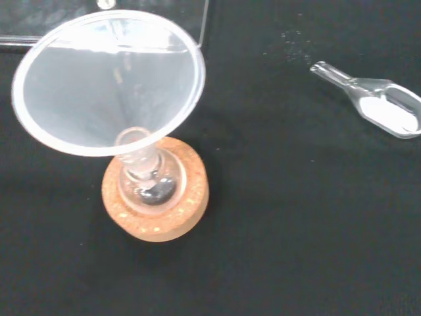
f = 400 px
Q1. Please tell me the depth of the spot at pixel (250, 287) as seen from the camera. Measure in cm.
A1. 29.9

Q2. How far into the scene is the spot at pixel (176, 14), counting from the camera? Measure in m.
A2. 0.406

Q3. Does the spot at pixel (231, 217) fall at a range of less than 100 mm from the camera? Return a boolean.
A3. False

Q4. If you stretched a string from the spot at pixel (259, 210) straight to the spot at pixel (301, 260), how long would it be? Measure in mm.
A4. 49

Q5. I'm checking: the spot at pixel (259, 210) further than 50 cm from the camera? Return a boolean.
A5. False

